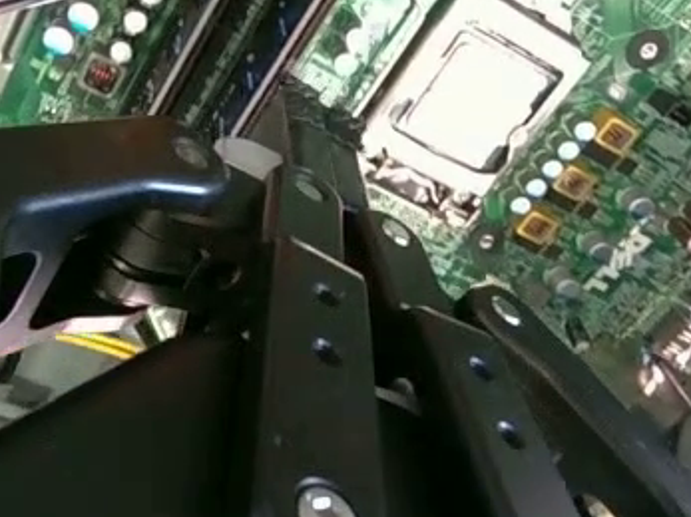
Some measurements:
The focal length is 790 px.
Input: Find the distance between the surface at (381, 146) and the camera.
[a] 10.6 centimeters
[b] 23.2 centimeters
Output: b
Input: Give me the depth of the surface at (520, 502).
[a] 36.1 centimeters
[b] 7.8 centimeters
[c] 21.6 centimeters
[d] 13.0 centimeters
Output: b
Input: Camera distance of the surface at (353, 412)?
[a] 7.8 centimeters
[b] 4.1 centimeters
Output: a
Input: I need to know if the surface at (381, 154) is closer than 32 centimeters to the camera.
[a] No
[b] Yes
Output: b
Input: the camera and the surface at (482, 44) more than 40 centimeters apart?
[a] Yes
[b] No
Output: b
